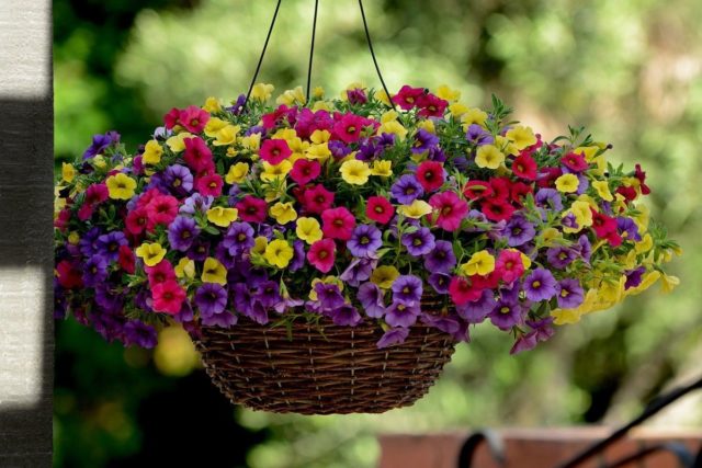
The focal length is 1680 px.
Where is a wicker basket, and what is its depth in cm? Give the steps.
Pixel: (323, 367)
Endpoints: (204, 365), (441, 367)
Size in the image = sqrt((441 - 204)^2 + (367 - 365)^2) = 237 px
True size ≈ 28.1 cm
Depth = focal length * true size / size in the image = 1680 * 28.1 / 237 = 199.2 cm
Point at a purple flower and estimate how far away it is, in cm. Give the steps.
Pixel: (477, 308)
Endpoints: (462, 318), (494, 297)
Size in the image = sqrt((494 - 462)^2 + (318 - 297)^2) = 38 px
True size ≈ 4.3 cm
Depth = focal length * true size / size in the image = 1680 * 4.3 / 38 = 190.1 cm
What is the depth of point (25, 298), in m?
1.862
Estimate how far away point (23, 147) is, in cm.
187.1
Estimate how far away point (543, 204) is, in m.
1.966
